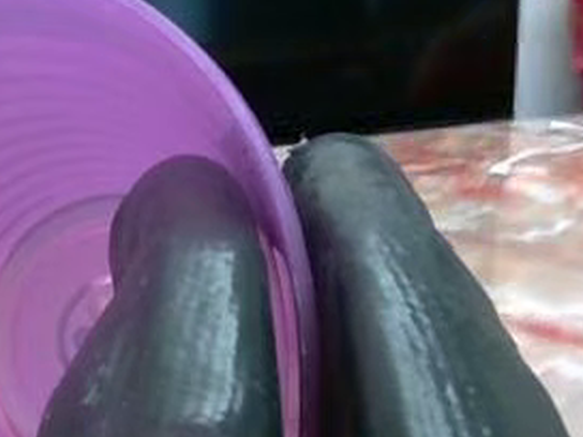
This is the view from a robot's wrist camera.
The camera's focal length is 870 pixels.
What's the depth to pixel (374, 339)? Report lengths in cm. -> 6.7 centimeters
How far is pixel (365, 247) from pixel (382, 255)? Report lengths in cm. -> 0.2 centimeters
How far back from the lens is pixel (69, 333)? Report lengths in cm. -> 14.0 centimeters
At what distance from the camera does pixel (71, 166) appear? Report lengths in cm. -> 13.3 centimeters
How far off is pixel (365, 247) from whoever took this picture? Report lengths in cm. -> 7.3 centimeters
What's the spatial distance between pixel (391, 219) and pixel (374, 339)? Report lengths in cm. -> 1.5 centimeters
